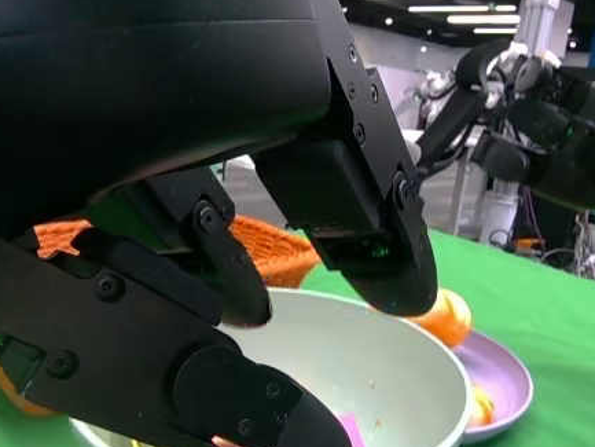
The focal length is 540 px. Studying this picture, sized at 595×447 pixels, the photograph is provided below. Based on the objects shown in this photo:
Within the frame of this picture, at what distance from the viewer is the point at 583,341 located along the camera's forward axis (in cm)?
54.4

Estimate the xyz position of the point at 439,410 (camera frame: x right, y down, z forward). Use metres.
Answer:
(0.077, 0.102, 0.283)

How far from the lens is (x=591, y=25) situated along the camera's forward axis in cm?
587.6

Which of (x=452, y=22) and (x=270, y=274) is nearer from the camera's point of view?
(x=270, y=274)

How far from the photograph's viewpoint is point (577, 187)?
38.4cm

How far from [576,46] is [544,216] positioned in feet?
13.637

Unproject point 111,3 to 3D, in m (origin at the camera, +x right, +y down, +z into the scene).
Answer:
(-0.025, -0.029, 0.076)

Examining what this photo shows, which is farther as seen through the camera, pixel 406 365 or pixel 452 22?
pixel 452 22

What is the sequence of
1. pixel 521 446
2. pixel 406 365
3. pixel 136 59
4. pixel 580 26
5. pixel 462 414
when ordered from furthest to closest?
pixel 580 26, pixel 521 446, pixel 406 365, pixel 462 414, pixel 136 59

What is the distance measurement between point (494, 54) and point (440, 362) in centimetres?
200.2

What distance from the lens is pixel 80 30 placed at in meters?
0.073

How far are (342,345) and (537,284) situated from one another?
46.3cm

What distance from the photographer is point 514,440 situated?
369 millimetres

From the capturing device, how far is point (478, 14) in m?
5.956

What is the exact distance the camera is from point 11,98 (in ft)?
0.226

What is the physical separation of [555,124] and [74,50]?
35.1 centimetres

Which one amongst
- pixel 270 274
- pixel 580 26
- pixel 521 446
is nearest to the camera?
pixel 521 446

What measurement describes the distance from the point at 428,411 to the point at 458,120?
6.043 feet

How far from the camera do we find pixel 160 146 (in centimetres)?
8.4

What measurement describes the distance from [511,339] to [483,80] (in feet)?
5.602

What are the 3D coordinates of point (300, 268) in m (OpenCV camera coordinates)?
(0.003, 0.039, 0.455)

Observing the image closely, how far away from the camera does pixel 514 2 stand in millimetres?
5840

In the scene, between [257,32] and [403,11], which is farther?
[403,11]
